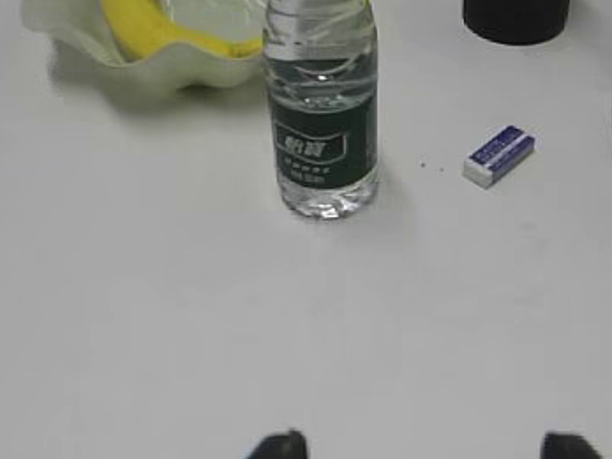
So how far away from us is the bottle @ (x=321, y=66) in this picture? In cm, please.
41.9 cm
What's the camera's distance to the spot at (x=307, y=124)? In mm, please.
443 mm
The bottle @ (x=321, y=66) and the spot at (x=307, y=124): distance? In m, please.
0.035 m
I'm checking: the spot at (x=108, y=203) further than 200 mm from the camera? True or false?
true
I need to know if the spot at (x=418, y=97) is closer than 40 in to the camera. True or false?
true
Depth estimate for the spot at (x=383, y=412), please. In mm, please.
403 mm
